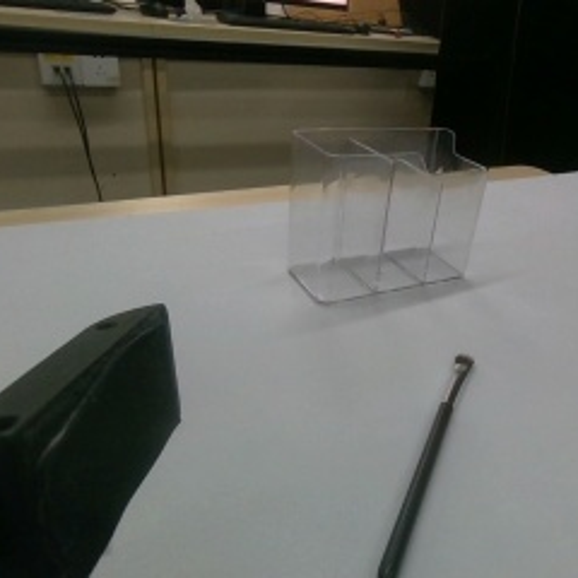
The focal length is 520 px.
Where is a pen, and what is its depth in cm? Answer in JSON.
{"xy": [463, 362], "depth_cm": 30.6}
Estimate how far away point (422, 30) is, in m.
2.092
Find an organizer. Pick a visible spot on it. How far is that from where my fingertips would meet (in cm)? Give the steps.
Where the fingertips would meet: at (413, 323), depth ≈ 11.4 cm
Organizer: at (388, 189), depth ≈ 32.3 cm
Forward = object depth - fingertip depth = 32.3 - 11.4 = 20.9 cm
Right of the fingertips ≈ 0.3 cm
Down from the fingertips ≈ -6.9 cm
Distance = √(forward² + right² + down²) = √(20.9² + 0.3² + (-6.9)²) = 22.0 cm
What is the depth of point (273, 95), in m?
1.600
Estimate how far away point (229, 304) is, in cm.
33.4
